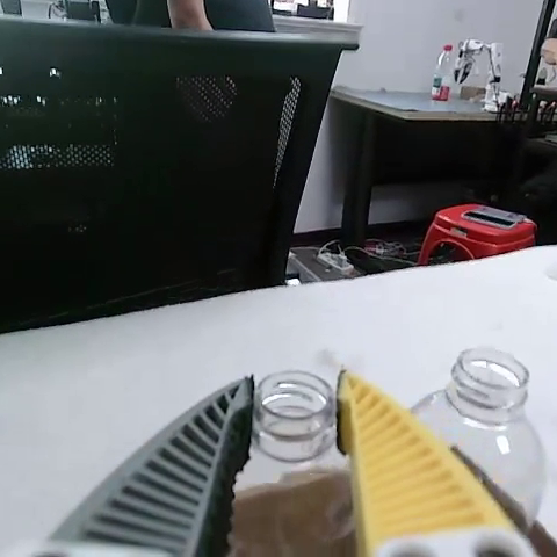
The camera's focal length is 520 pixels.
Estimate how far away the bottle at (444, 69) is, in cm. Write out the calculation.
True size ≈ 18.8 cm
Endpoints: (440, 100), (448, 44)
Size in the image = √((448 - 440)² + (100 - 44)²) = 57 px
Depth = focal length · true size / size in the image = 520 · 18.8 / 57 = 171.5 cm
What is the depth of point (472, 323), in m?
0.379
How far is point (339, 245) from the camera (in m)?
2.137
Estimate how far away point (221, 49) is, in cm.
38.5
